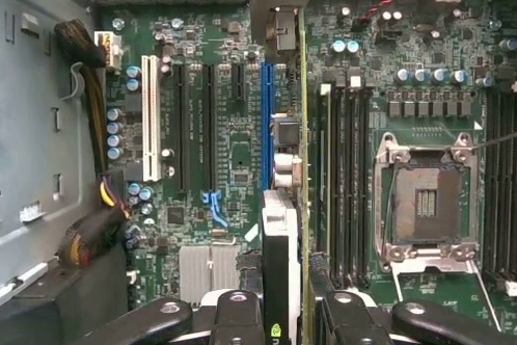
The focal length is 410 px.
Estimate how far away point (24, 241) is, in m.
0.198
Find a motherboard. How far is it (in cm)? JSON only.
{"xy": [424, 79], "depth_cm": 29.4}
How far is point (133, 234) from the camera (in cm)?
28.7
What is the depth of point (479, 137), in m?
0.297
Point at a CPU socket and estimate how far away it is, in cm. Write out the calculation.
Location: (427, 185)
Edges: (426, 147), (426, 267)
Size in pixels = 267 - 147 = 120 px
True size: about 8.6 cm
Distance = focal length * true size / size in pixels = 410 * 8.6 / 120 = 29.4 cm
